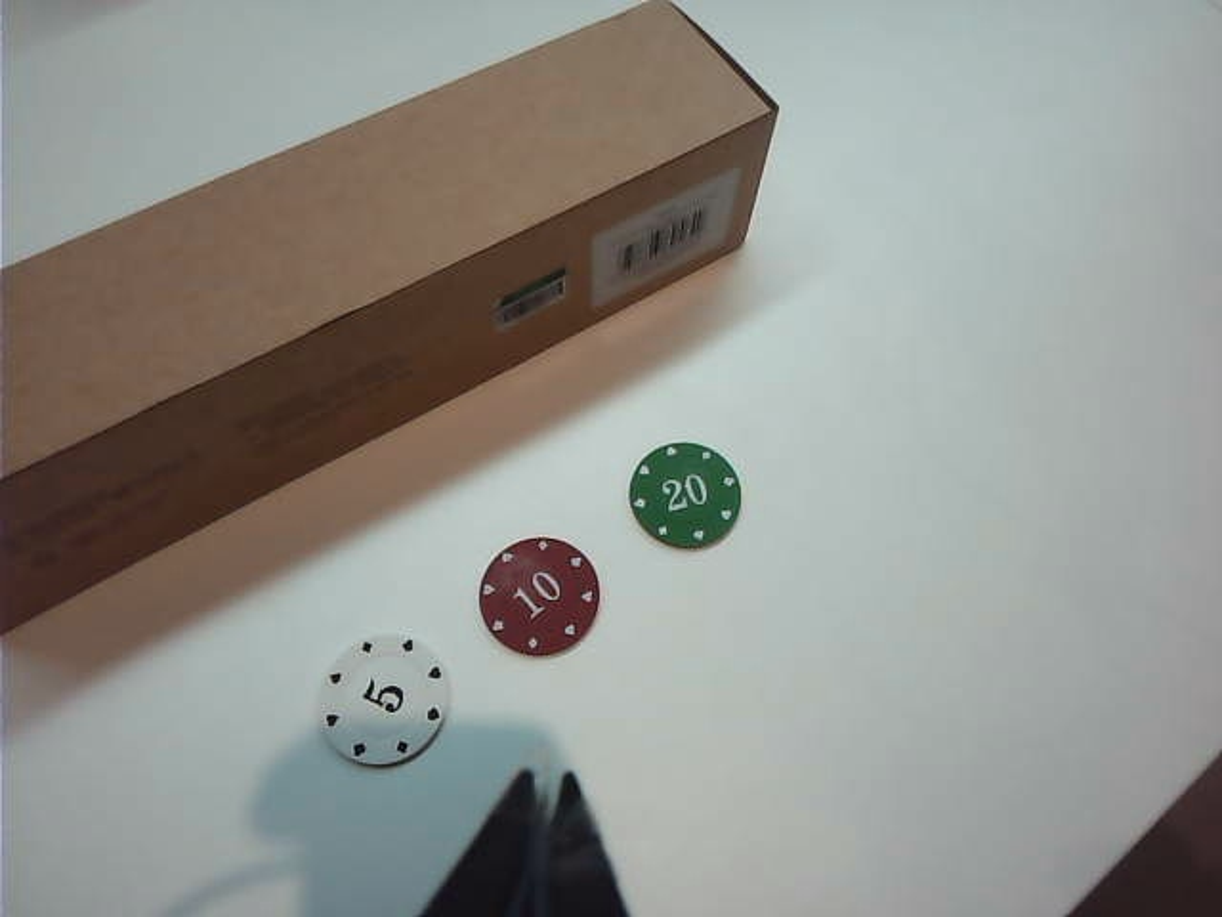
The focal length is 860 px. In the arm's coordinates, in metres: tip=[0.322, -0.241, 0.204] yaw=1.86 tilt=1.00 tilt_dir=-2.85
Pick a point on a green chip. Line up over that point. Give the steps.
Green chip: pixel (686, 495)
Going straight down, the gripper lands at: (587, 883)
Error right in the image: about 0.028 m
Error up in the image: about 0.120 m
Image right, in the arm's axes = (cos(yaw), sin(yaw)) = (cos(1.86), sin(1.86)) = (-0.285, 0.958)
Image up, in the arm's axes = (-sin(yaw), cos(yaw)) = (-0.958, -0.285)
Move = error right * image right + error up * image up = 0.028 * (-0.285, 0.958) + 0.120 * (-0.958, -0.285) = (-0.123, -0.007) m
Target = tip + move = (0.322, -0.241) + (-0.123, -0.007) = (0.199, -0.248) m
Length of the move = sqrt((-0.123)^2 + (-0.007)^2) = 0.123 m
Lined up already (within 0.02 m)? 0.123 >= 0.02, so no
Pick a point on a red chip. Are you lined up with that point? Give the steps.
Red chip: pixel (539, 595)
Going straight down, the gripper lands at: (587, 883)
Error right in the image: about -0.019 m
Error up in the image: about 0.083 m
Image right, in the arm's axes = (cos(yaw), sin(yaw)) = (cos(1.86), sin(1.86)) = (-0.285, 0.958)
Image up, in the arm's axes = (-sin(yaw), cos(yaw)) = (-0.958, -0.285)
Move = error right * image right + error up * image up = -0.019 * (-0.285, 0.958) + 0.083 * (-0.958, -0.285) = (-0.074, -0.042) m
Target = tip + move = (0.322, -0.241) + (-0.074, -0.042) = (0.248, -0.283) m
Length of the move = sqrt((-0.074)^2 + (-0.042)^2) = 0.085 m
Lined up (within 0.02 m)? 0.085 >= 0.02, so no
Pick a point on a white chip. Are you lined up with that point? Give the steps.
White chip: pixel (384, 700)
Going straight down, the gripper lands at: (587, 883)
Error right in the image: about -0.065 m
Error up in the image: about 0.049 m
Image right, in the arm's axes = (cos(yaw), sin(yaw)) = (cos(1.86), sin(1.86)) = (-0.285, 0.958)
Image up, in the arm's axes = (-sin(yaw), cos(yaw)) = (-0.958, -0.285)
Move = error right * image right + error up * image up = -0.065 * (-0.285, 0.958) + 0.049 * (-0.958, -0.285) = (-0.028, -0.076) m
Target = tip + move = (0.322, -0.241) + (-0.028, -0.076) = (0.294, -0.317) m
Length of the move = sqrt((-0.028)^2 + (-0.076)^2) = 0.081 m
Lined up (within 0.02 m)? 0.081 >= 0.02, so no
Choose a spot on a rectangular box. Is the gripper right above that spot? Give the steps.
Rectangular box: pixel (363, 268)
Going straight down, the gripper lands at: (587, 883)
Error right in the image: about -0.070 m
Error up in the image: about 0.155 m
Image right, in the arm's axes = (cos(yaw), sin(yaw)) = (cos(1.86), sin(1.86)) = (-0.285, 0.958)
Image up, in the arm's axes = (-sin(yaw), cos(yaw)) = (-0.958, -0.285)
Move = error right * image right + error up * image up = -0.070 * (-0.285, 0.958) + 0.155 * (-0.958, -0.285) = (-0.129, -0.111) m
Target = tip + move = (0.322, -0.241) + (-0.129, -0.111) = (0.193, -0.352) m
Length of the move = sqrt((-0.129)^2 + (-0.111)^2) = 0.170 m
Lined up (within 0.02 m)? 0.170 >= 0.02, so no
